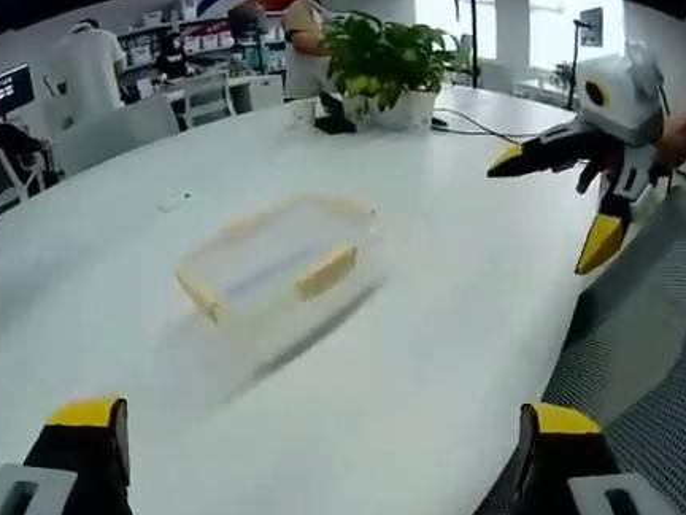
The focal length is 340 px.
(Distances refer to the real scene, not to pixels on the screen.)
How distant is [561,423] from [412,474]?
14.3cm

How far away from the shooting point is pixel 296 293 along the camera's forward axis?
0.244 meters

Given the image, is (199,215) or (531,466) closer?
(531,466)

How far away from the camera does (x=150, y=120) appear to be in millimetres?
973

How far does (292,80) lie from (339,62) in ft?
3.244

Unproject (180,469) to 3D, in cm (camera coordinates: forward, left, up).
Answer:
(18.2, 11.2, -15.1)

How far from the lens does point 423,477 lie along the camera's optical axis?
183 millimetres

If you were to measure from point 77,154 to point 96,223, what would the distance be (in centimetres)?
59.6

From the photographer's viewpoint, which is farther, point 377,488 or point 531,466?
point 377,488

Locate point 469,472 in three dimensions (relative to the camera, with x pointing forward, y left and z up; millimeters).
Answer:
(182, -87, -145)

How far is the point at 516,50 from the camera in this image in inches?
165.69

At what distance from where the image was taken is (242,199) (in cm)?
52.7

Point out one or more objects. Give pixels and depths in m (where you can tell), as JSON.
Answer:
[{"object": "white counter", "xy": [459, 334], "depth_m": 0.286}, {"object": "clear container", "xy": [280, 263]}]

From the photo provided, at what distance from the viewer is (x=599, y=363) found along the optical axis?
25.2cm

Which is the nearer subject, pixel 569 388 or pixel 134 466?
pixel 134 466

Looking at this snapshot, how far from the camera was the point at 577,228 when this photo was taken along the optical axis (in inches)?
16.97

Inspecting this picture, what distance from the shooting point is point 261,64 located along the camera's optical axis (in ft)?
13.793

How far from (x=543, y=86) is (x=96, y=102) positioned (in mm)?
3966
